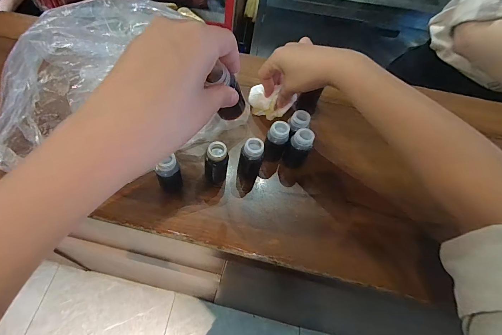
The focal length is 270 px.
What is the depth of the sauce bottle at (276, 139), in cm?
35.1
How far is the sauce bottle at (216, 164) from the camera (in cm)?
33.2
